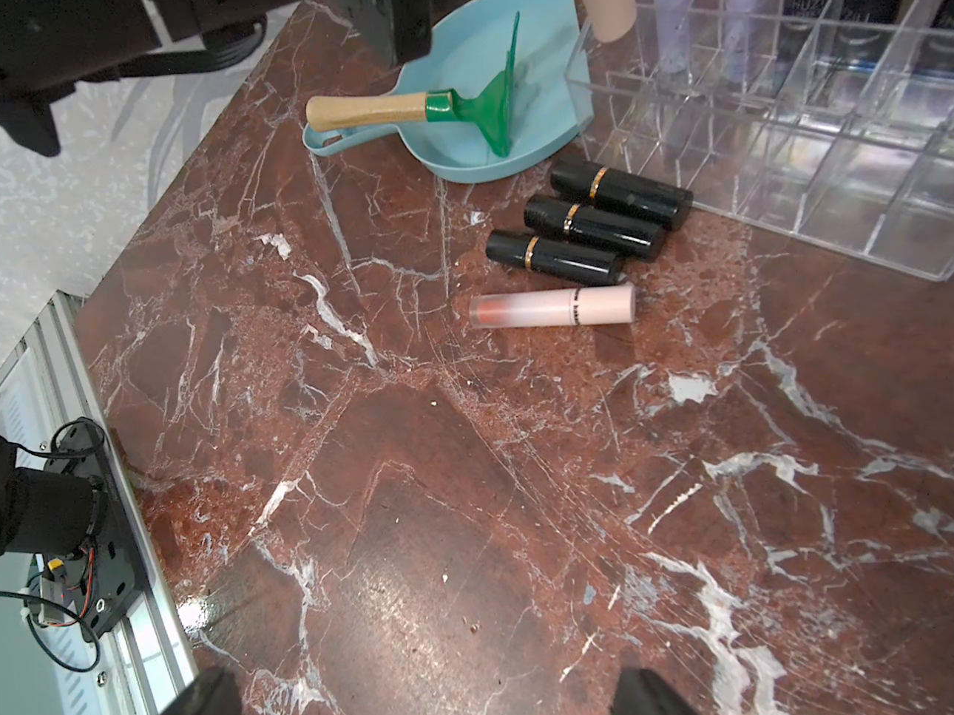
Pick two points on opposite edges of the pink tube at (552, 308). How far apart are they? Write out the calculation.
True span ≈ 9.1 cm
Endpoints: (470, 315), (634, 303)
Span in pixels = √((634 - 470)² + (315 - 303)²) = 164 px
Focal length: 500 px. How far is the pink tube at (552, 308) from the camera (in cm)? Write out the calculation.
Distance from the camera = focal length · true span / span in pixels = 500 · 9.1 / 164 = 27.7 cm
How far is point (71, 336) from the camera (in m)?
0.57
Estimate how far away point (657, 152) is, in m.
0.28
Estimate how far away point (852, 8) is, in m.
0.21
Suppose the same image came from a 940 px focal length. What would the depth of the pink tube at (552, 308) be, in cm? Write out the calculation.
Distance from the camera = focal length · true span / span in pixels = 940 · 9.1 / 164 = 52.2 cm
